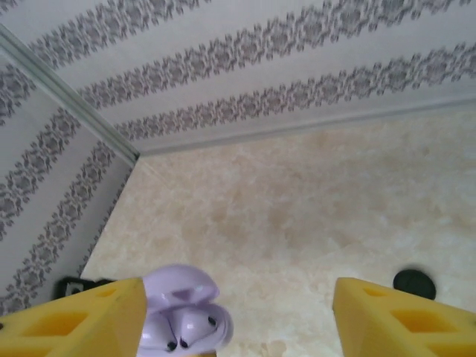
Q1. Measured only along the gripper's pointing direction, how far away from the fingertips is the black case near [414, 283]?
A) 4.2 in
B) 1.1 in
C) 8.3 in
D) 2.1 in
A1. C

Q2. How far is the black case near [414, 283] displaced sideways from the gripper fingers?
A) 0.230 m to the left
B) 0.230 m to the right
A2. B

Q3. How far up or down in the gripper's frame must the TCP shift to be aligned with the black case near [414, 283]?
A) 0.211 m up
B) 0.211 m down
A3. B

